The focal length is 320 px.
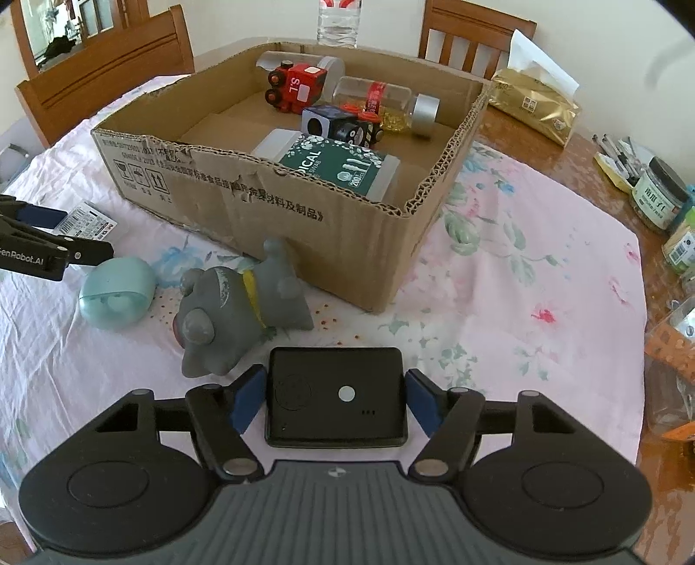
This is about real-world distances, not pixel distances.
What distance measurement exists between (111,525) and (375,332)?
154 millimetres

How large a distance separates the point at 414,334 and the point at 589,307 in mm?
148

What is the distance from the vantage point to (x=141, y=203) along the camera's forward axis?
0.720 ft

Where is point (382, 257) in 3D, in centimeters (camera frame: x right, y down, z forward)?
(2.0, -1.8, 13.6)

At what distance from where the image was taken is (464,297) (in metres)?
0.189

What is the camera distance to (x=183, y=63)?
0.476m

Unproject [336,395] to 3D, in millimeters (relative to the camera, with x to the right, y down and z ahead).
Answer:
(0, 41, 132)

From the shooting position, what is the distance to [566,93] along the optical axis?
26.5 cm

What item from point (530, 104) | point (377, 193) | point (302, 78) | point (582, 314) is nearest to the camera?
point (377, 193)

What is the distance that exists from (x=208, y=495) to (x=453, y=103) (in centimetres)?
35.0

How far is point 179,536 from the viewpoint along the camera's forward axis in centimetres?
3.5

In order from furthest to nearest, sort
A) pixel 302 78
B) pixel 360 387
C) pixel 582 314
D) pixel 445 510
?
pixel 302 78 → pixel 582 314 → pixel 360 387 → pixel 445 510

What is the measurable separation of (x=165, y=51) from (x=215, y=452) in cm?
76.2

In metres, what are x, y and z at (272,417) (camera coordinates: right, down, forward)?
(-0.027, 0.050, 0.127)

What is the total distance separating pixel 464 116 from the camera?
0.273 metres

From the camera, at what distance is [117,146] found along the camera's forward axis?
0.551ft

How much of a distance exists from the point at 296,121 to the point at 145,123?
142 mm

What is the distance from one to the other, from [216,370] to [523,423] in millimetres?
129

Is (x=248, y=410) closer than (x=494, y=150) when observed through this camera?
Yes

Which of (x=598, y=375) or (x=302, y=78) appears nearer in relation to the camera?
(x=598, y=375)

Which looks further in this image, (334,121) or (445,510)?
(334,121)

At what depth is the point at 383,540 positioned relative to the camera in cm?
3.8

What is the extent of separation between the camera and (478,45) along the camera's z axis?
2.539 feet
